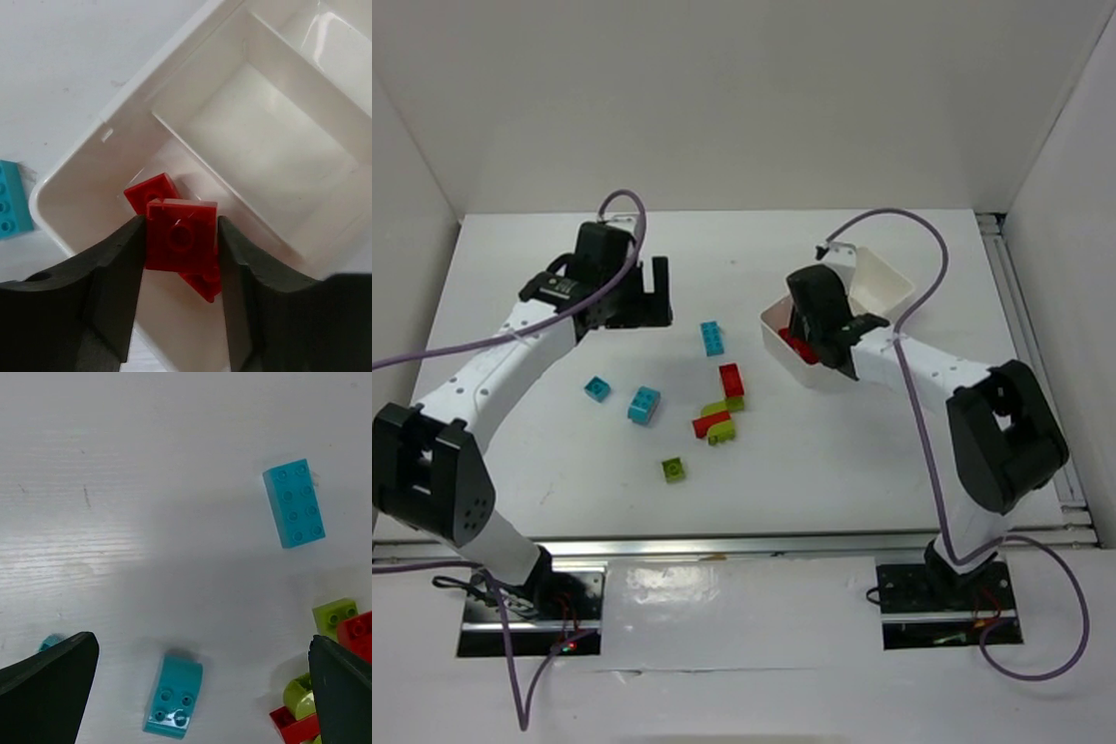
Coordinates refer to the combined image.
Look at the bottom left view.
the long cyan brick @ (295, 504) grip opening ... 0.035 metres.
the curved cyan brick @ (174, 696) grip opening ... 0.031 metres.
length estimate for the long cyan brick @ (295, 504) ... 0.063 metres.
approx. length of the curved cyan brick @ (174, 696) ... 0.059 metres.
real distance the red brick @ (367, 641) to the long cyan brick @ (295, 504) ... 0.117 metres.
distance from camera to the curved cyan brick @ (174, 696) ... 0.281 metres.
